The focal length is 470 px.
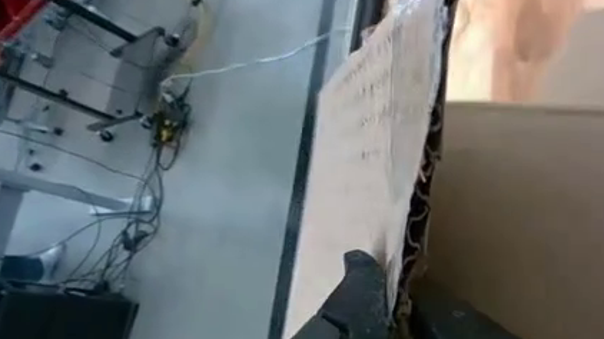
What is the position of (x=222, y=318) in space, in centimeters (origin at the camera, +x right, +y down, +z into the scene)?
(-30.1, 57.1, 177.5)

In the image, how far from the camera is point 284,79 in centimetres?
199.6

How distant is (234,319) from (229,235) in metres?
0.346

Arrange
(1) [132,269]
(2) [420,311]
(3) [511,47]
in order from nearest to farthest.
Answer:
(2) [420,311], (3) [511,47], (1) [132,269]

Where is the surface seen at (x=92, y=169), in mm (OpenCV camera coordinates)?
(-1279, 5, 2960)

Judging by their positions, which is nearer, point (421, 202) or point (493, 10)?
point (421, 202)

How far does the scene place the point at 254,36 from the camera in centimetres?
226.6

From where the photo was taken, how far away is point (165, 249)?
7.230ft

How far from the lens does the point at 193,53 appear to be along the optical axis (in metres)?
2.610

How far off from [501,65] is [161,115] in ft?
7.713

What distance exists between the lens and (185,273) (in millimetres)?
2031

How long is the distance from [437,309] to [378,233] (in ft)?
0.105

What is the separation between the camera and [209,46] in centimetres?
252.4

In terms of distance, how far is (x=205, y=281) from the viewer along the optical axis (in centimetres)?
191.8

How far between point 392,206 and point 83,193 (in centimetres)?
266.3

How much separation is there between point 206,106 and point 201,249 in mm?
732

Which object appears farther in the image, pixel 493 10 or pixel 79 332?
pixel 79 332

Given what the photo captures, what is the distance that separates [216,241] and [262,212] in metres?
0.278

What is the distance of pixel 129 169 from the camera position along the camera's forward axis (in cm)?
262.3

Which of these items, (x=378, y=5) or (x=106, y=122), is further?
(x=106, y=122)

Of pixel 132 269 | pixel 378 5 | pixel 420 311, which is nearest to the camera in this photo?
pixel 420 311

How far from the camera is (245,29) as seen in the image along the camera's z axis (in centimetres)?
233.6

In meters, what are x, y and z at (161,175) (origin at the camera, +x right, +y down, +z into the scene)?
(-0.714, 0.033, 2.441)
